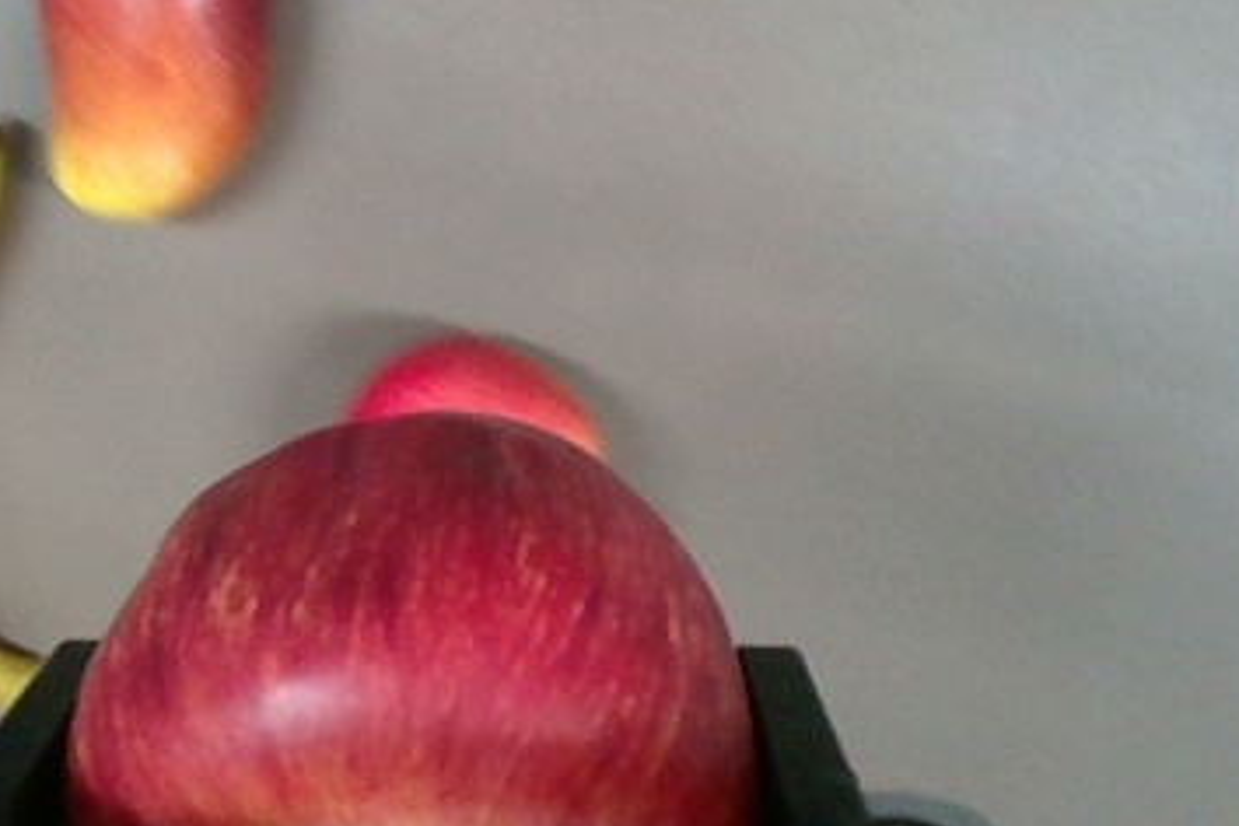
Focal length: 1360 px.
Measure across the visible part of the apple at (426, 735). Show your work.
Real size: about 6.5 cm
Edges: (71, 735), (750, 735)
Size in the image = 750 - 71 = 679 px
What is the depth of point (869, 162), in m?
0.430
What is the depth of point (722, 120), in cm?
42.8
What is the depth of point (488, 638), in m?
0.119
